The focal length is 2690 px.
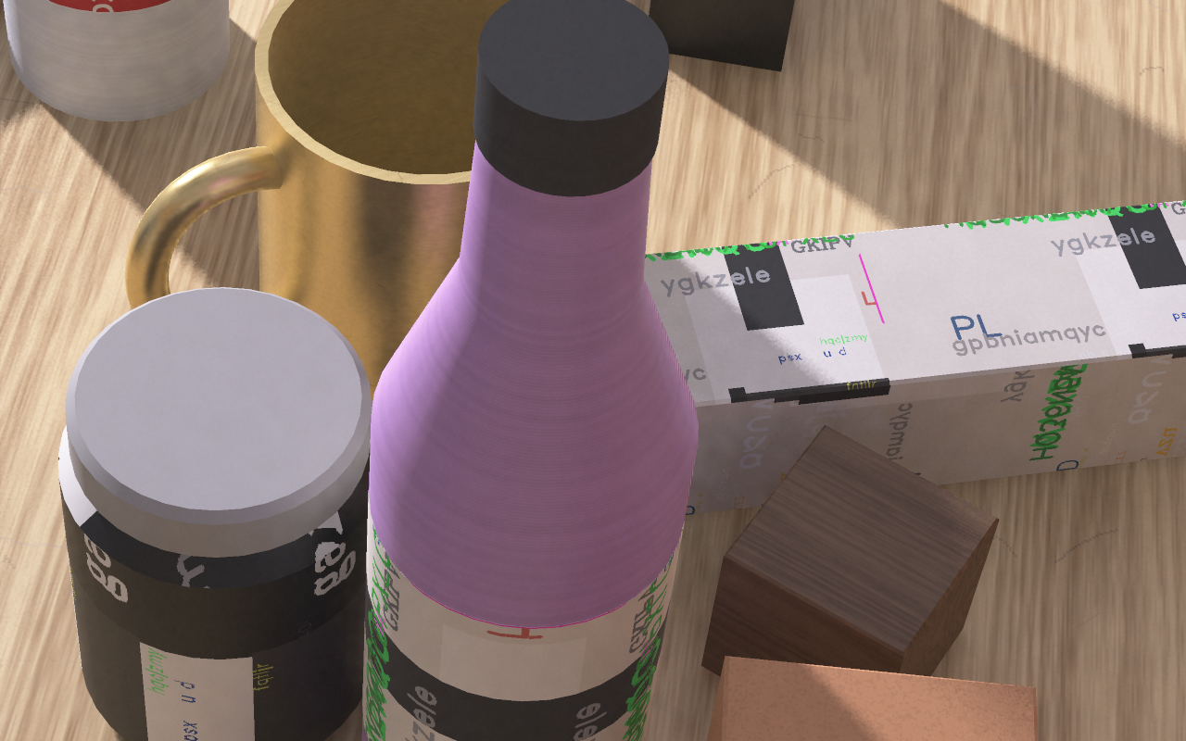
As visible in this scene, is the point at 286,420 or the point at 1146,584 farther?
the point at 1146,584

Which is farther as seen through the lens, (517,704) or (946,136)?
(946,136)

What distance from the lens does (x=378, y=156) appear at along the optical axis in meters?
0.685

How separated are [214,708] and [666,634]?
0.115 metres

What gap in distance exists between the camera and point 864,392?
628 mm

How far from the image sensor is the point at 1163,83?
0.764m

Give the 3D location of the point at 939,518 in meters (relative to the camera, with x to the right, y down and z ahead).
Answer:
(0.077, 0.033, 0.602)

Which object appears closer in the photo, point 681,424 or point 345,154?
point 681,424

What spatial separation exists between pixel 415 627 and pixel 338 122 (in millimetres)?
200

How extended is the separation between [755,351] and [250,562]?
0.484 feet

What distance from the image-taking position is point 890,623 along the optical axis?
582 mm

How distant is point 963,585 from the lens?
0.604m

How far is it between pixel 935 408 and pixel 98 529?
0.207 meters

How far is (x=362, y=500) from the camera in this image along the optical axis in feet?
1.808

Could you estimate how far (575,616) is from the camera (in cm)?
49.1

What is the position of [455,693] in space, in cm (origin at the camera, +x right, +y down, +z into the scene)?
(-2.6, 6.1, 51.2)

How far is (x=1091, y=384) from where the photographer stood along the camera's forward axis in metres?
0.644
